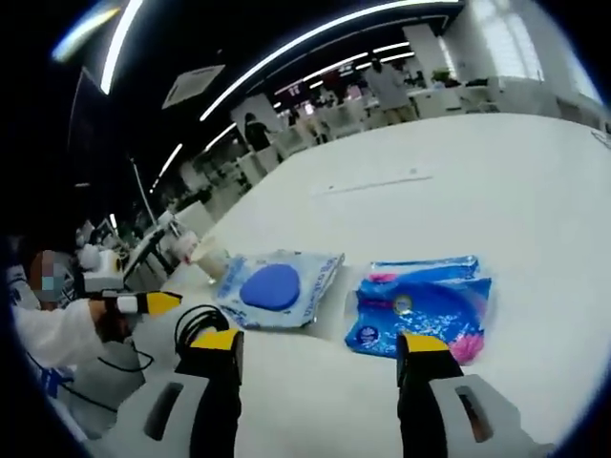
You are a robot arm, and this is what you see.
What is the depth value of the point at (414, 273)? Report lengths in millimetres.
182 millimetres

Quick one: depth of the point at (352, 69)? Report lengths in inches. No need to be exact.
93 inches

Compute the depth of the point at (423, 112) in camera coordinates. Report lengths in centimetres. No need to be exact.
223 centimetres

